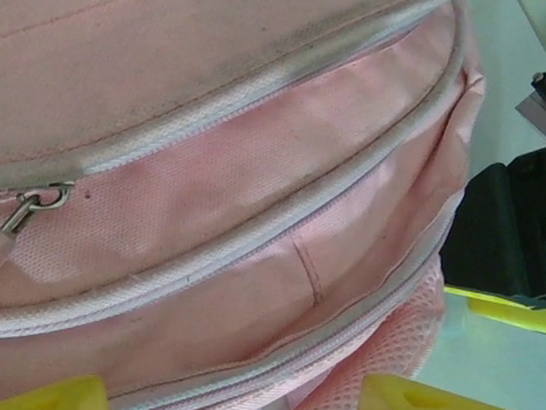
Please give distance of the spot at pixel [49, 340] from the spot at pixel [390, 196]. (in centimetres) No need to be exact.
12
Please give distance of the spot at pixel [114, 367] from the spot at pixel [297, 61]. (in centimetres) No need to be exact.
9
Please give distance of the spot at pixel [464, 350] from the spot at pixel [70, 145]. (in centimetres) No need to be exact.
27
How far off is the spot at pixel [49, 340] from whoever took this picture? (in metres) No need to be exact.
0.12
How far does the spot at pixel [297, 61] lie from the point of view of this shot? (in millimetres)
134
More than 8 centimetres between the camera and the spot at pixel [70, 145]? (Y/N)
Y
